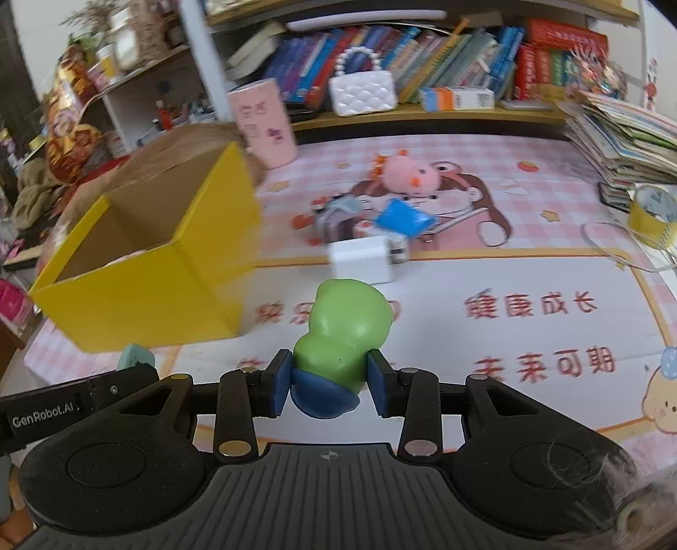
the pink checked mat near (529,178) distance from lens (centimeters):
38.5
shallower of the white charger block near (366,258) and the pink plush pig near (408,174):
white charger block
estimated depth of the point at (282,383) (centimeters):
11.0
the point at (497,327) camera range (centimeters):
24.0
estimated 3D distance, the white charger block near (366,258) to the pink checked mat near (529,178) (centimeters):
31.8
